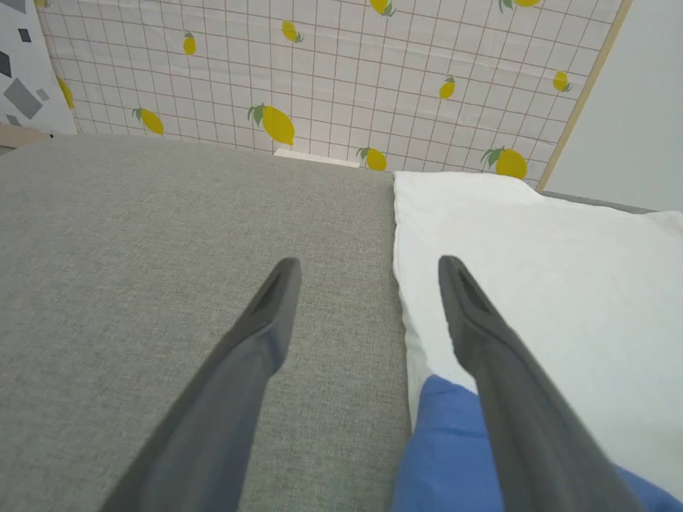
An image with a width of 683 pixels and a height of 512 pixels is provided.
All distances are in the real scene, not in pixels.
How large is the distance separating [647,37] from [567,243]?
0.826m

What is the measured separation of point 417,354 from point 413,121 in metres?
0.728

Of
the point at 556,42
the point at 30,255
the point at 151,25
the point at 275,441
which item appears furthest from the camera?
the point at 151,25

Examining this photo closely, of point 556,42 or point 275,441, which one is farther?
point 556,42

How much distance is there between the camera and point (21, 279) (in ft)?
0.697

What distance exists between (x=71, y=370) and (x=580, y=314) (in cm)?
29.6

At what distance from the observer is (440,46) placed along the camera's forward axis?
700 mm

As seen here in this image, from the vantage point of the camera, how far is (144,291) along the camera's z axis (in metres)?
0.213

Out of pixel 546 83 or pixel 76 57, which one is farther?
pixel 76 57

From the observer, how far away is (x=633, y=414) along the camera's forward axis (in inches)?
6.87

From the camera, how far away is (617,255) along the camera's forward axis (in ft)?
0.945

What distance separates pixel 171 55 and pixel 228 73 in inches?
5.41

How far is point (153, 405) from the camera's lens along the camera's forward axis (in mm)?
162

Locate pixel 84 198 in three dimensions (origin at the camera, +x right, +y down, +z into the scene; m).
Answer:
(-0.212, -0.048, 0.289)

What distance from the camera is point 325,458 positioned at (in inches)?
5.96

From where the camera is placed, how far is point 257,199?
0.305 meters

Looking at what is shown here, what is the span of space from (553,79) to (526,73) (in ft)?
0.191

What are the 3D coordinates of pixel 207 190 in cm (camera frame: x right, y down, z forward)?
(-11.8, -5.9, 31.0)

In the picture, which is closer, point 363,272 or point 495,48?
point 363,272

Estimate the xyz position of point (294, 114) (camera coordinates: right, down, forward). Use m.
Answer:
(-0.115, -0.346, 0.843)

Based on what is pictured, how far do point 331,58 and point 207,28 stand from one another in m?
0.281

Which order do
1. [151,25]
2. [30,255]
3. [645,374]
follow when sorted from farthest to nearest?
[151,25], [30,255], [645,374]

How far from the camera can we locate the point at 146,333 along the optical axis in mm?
190
